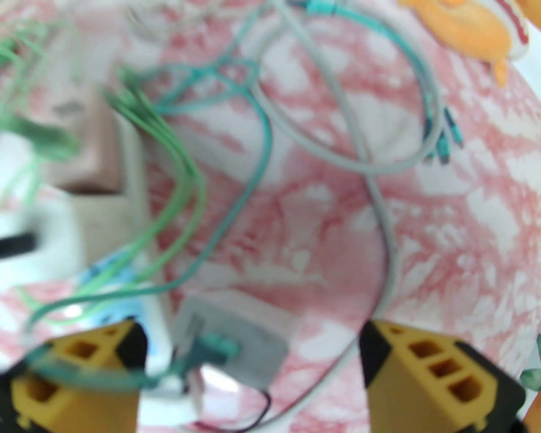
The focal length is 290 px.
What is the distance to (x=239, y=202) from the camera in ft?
0.544

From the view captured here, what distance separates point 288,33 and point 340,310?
0.649 ft

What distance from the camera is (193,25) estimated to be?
17.2cm

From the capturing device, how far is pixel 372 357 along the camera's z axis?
0.080 metres

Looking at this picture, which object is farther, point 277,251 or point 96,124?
point 277,251

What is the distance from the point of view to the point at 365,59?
0.183 m

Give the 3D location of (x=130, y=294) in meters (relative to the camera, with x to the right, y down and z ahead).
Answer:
(-0.062, 0.045, 0.128)

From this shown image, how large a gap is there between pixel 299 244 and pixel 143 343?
0.354ft

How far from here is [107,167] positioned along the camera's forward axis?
0.100 meters

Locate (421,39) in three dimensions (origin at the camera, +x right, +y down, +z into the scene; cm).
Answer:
(16.2, -15.9, 19.4)

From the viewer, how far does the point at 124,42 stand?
0.167m

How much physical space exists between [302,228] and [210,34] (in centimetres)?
15.0

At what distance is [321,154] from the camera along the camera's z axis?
0.539 feet

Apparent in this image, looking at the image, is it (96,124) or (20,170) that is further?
(20,170)

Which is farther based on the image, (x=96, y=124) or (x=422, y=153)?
(x=422, y=153)

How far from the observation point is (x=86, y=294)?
0.124 m

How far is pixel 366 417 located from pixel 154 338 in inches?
7.10
